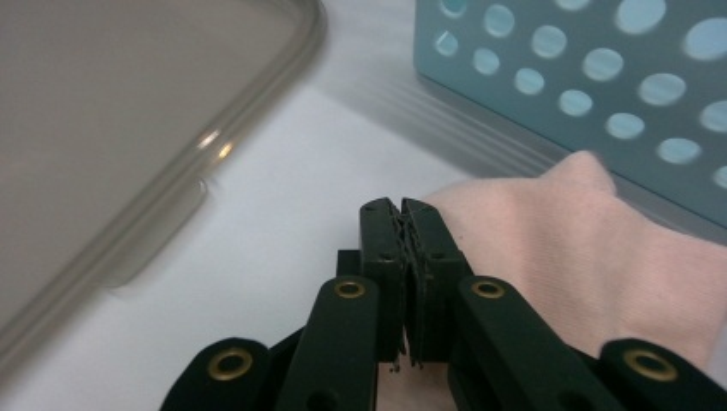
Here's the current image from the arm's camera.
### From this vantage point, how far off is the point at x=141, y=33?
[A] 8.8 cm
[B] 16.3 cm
B

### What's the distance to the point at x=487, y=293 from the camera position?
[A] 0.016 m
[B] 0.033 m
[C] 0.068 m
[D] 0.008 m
C

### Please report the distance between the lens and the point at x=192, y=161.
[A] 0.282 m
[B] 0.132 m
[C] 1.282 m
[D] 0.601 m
B

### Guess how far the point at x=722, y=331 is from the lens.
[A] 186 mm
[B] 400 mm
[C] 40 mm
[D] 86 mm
D

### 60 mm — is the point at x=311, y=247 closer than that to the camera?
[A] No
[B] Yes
A

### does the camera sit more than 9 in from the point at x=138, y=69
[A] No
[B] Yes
A

